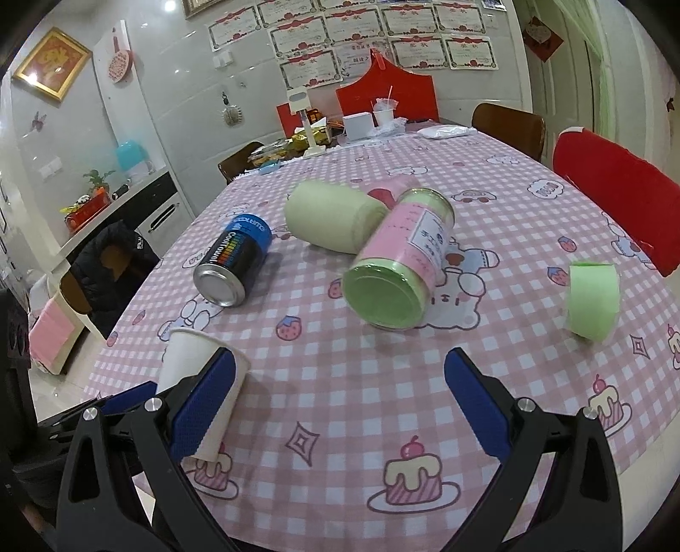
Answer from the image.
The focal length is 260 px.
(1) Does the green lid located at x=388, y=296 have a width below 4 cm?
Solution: nope
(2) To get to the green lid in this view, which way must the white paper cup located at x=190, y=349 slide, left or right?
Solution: right
